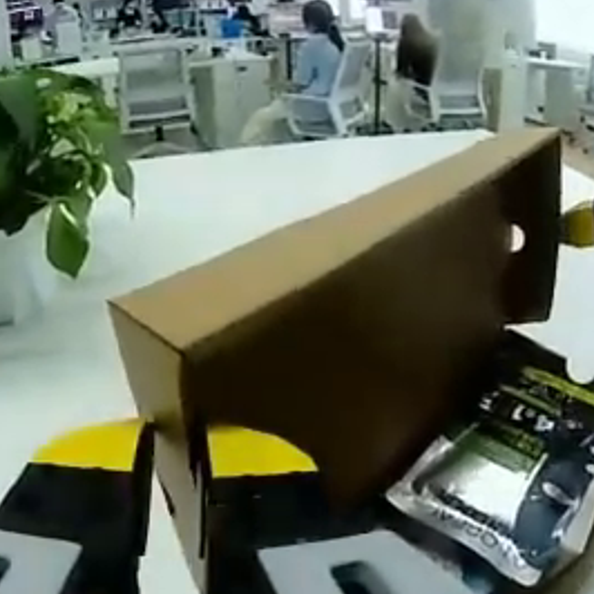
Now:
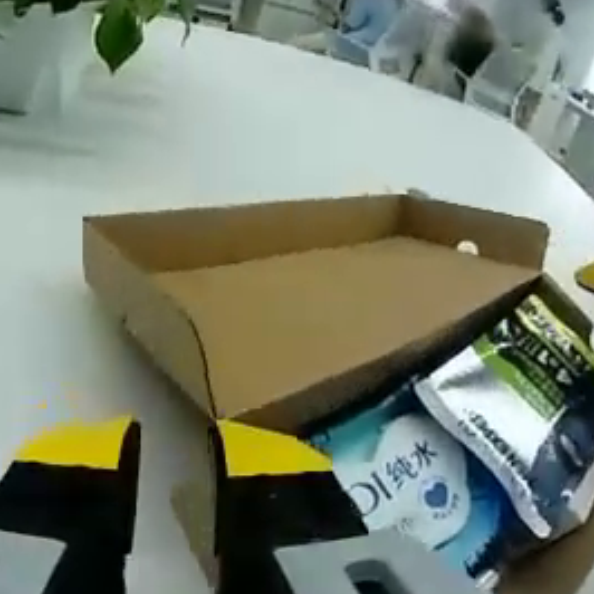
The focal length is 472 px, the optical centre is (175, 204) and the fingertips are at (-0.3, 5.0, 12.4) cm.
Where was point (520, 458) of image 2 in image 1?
[501, 521]
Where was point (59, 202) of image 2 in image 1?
[61, 402]
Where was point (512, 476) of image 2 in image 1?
[495, 541]
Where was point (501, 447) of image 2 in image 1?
[480, 518]
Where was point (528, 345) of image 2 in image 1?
[501, 406]
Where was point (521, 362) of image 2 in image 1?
[495, 430]
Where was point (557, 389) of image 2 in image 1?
[535, 441]
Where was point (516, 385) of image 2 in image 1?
[491, 454]
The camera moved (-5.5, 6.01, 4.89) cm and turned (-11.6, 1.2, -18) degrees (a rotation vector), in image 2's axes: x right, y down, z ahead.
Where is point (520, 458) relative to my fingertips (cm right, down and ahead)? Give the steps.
In image 1: (501, 521)
Lens distortion: too large to triangulate
Depth ≈ 16.7 cm
Right of the camera ≈ 17.7 cm
Down from the camera ≈ 13.0 cm
Offset = (right, down, depth) - fingertips = (17.7, 13.0, 16.7) - (-0.3, 5.0, 12.4) = (18.0, 8.0, 4.3) cm
Would closing now pinch that exact spot? no
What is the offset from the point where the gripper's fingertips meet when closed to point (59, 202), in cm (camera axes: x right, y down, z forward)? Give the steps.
In image 1: (61, 402)
Lens distortion: too large to triangulate
Depth ≈ 37.0 cm
Right of the camera ≈ -9.3 cm
Down from the camera ≈ -0.2 cm
Offset = (right, down, depth) - fingertips = (-9.3, -0.2, 37.0) - (-0.3, 5.0, 12.4) = (-9.0, -5.2, 24.6) cm
Would closing now pinch that exact spot? no
